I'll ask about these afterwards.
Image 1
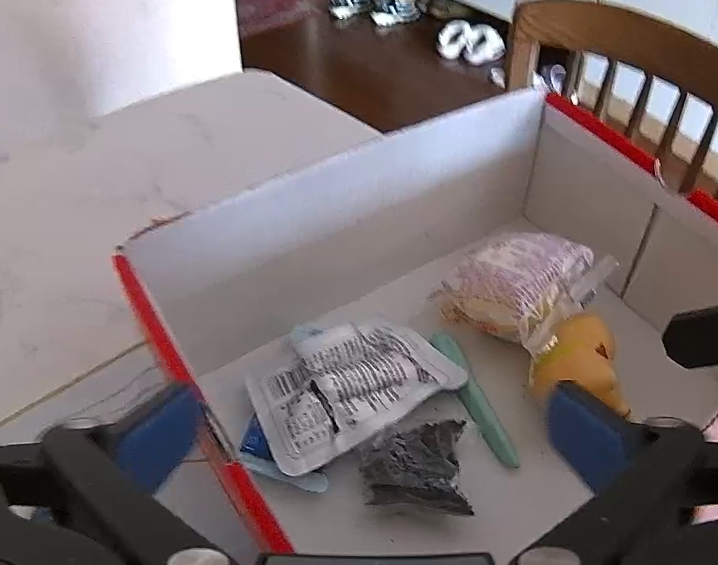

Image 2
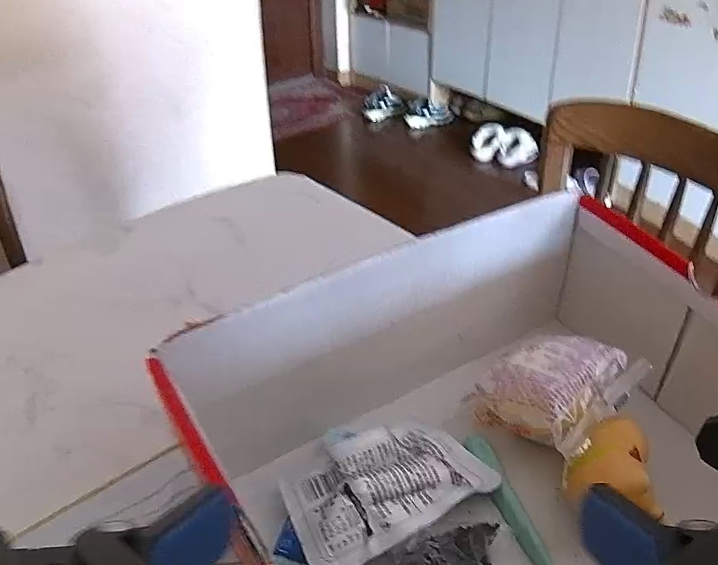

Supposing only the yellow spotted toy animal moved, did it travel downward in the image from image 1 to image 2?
Yes
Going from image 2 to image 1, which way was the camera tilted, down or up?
Down
